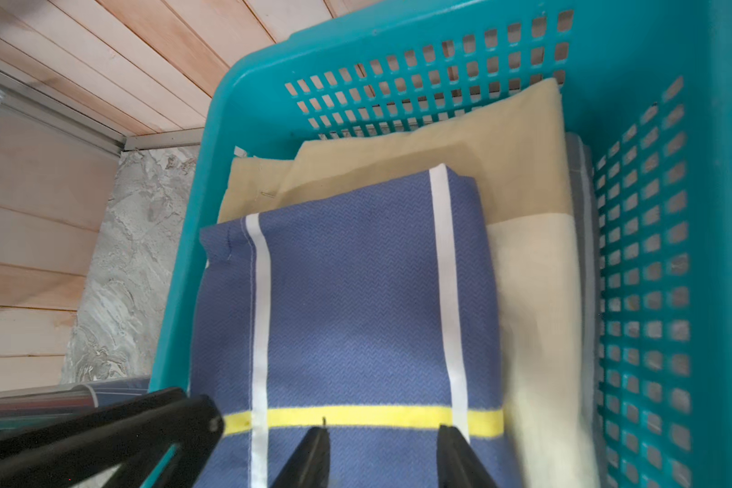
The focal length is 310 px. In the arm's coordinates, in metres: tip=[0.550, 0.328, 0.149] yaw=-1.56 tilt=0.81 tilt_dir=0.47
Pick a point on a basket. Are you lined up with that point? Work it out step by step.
Basket: at (661, 69)
Spot straight below the gripper: (429, 420)
Offset right in the picture ≈ 0.096 m
Offset up in the picture ≈ 0.128 m
Picture right, in the arm's axes = (cos(yaw), sin(yaw)) = (cos(-1.56), sin(-1.56)) = (0.011, -1.000)
Picture up, in the arm's axes = (-sin(yaw), cos(yaw)) = (1.000, 0.011)
Move = offset right × picture right + offset up × picture up = 0.096 × (0.011, -1.000) + 0.128 × (1.000, 0.011) = (0.129, -0.095) m
New position = tip + move = (0.550, 0.328) + (0.129, -0.095) = (0.679, 0.233) m
Length of the move = √(0.129² + (-0.095)²) = 0.160 m
Lined up (within 0.02 m)? 0.160 ≥ 0.02, so no
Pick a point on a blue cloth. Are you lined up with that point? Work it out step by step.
Blue cloth: at (356, 324)
Spot straight below the gripper: (429, 420)
Offset right in the picture ≈ -0.033 m
Offset up in the picture ≈ 0.037 m
Picture right, in the arm's axes = (cos(yaw), sin(yaw)) = (cos(-1.56), sin(-1.56)) = (0.011, -1.000)
Picture up, in the arm's axes = (-sin(yaw), cos(yaw)) = (1.000, 0.011)
Move = offset right × picture right + offset up × picture up = -0.033 × (0.011, -1.000) + 0.037 × (1.000, 0.011) = (0.037, 0.033) m
New position = tip + move = (0.550, 0.328) + (0.037, 0.033) = (0.587, 0.361) m
Length of the move = √(0.037² + 0.033²) = 0.050 m
Lined up (within 0.02 m)? 0.050 ≥ 0.02, so no
